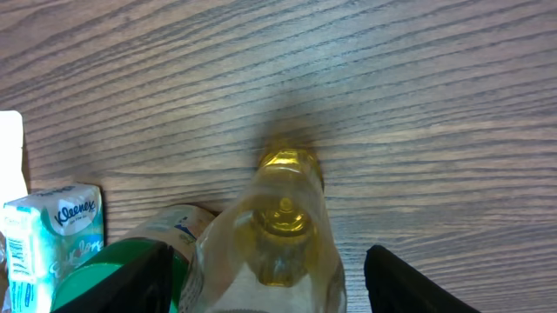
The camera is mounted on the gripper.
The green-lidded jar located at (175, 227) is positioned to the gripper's left.
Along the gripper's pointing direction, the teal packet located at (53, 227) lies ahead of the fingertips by 6 cm.
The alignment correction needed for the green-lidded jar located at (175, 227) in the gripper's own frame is 6 cm left and 3 cm down.
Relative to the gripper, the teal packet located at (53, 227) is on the left.
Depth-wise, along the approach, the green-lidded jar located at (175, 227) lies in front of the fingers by 6 cm.
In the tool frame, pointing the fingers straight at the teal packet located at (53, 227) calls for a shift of 13 cm left and 4 cm down.
